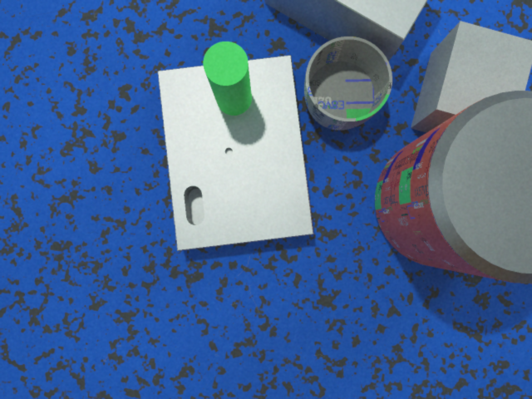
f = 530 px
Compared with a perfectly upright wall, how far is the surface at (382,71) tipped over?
~1 degree
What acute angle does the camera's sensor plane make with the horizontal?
~4 degrees
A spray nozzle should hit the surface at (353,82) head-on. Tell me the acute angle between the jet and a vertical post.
~0 degrees
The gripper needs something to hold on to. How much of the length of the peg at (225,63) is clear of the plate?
~6 cm
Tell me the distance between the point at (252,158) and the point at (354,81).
~8 cm
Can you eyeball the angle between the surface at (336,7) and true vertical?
~0 degrees
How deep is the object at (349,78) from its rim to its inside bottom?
~3 cm
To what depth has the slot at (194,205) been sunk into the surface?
~2 cm
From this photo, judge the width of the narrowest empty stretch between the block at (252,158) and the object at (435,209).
~4 cm
